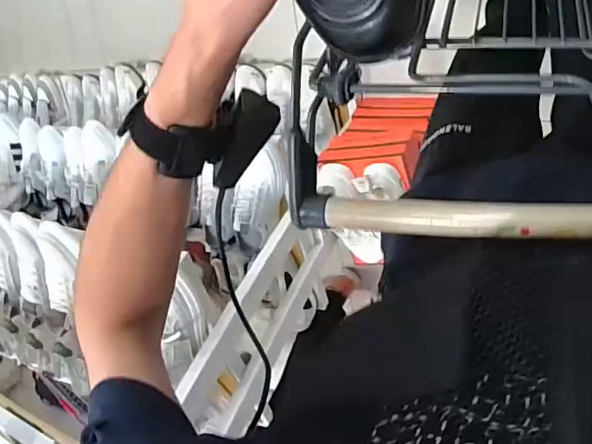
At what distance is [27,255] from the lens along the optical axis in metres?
0.958

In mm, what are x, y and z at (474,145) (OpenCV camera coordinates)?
(202, -86, 575)

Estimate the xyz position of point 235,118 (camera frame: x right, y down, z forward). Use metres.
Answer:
(-0.041, -0.066, 0.350)

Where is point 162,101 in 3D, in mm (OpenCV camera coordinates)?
(-81, -66, 305)

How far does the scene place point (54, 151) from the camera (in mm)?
1428

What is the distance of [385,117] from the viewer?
1276mm

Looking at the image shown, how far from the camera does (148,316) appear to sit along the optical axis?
0.379 meters

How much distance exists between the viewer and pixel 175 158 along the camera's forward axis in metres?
0.326

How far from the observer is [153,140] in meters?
0.321

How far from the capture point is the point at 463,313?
1.017 feet

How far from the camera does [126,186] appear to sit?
336 mm

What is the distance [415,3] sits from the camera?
27.7 cm
